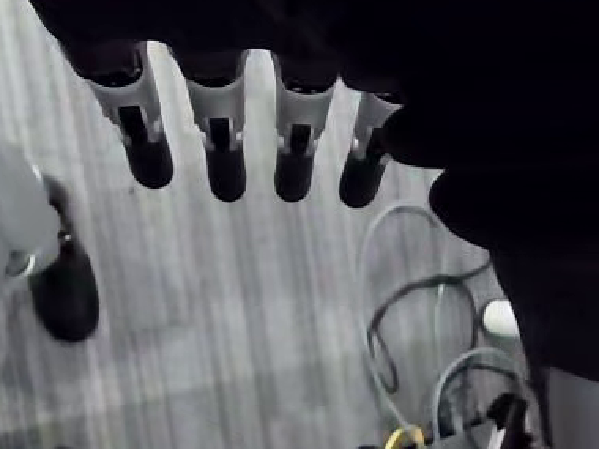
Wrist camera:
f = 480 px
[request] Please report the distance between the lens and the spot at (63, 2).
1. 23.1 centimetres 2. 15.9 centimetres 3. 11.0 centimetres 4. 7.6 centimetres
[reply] 4
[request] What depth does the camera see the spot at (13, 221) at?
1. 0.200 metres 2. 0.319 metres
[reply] 2
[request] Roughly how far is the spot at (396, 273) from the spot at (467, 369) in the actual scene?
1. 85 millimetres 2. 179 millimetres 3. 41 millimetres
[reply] 2
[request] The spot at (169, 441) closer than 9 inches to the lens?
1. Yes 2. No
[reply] 2
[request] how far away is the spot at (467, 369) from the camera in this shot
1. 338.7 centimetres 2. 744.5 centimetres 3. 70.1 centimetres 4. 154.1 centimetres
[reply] 3
